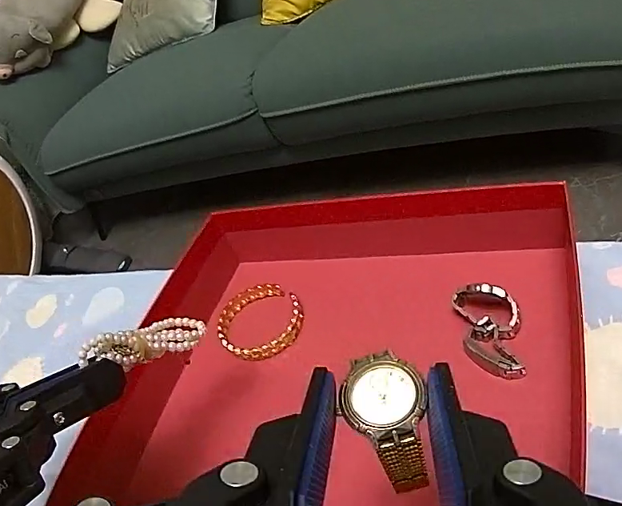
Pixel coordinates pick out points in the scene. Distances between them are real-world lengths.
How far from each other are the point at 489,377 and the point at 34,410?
20.5 cm

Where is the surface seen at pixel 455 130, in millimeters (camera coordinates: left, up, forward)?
(-237, 205, 778)

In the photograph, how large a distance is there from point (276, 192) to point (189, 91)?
380mm

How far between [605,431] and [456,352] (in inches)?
3.53

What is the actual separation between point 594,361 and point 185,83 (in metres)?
0.933

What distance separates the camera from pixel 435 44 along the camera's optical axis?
2.284ft

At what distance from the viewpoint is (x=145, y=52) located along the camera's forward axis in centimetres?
125.4

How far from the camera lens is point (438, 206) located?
0.280 metres

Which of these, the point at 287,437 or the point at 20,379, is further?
the point at 20,379

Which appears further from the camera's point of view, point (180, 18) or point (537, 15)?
point (180, 18)

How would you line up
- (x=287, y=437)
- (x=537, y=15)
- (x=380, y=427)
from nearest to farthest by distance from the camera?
(x=287, y=437) → (x=380, y=427) → (x=537, y=15)

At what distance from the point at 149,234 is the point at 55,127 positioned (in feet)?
1.316

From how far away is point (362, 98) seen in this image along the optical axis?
0.764 meters

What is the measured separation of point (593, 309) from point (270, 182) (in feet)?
3.623

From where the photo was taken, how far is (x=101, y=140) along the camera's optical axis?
104.1cm

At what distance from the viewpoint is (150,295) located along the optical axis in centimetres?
39.2

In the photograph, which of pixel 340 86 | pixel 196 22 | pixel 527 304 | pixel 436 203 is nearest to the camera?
pixel 527 304

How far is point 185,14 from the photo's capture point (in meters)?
1.151

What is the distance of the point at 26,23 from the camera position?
1061mm

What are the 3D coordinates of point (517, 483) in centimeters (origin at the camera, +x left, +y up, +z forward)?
(-3.3, -3.8, 6.9)

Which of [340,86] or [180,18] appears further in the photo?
[180,18]

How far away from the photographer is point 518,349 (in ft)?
0.760

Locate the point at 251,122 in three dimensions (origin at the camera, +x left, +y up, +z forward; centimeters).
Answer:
(11.3, 24.0, 88.4)
